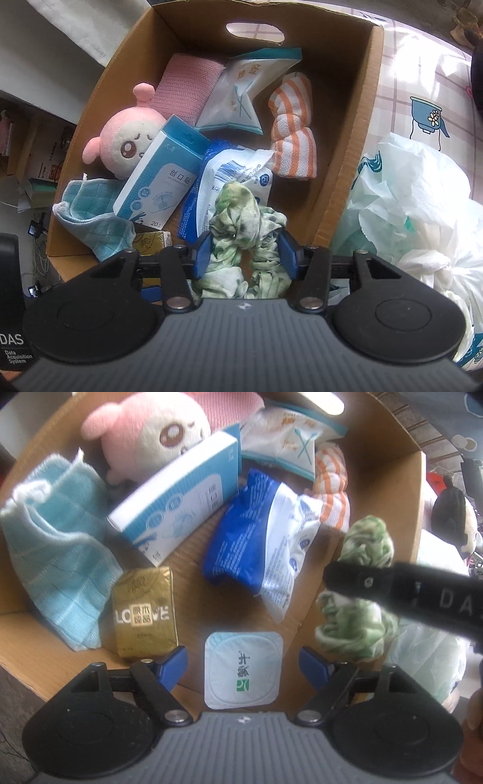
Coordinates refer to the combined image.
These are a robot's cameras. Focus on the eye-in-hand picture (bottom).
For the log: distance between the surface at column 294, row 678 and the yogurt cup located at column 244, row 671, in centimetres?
7.1

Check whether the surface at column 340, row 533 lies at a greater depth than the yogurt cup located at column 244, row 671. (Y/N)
Y

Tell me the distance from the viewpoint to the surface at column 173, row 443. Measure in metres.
0.124

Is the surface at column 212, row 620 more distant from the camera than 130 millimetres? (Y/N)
Y

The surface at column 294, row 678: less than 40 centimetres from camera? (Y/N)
Y

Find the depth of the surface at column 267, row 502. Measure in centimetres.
16.5

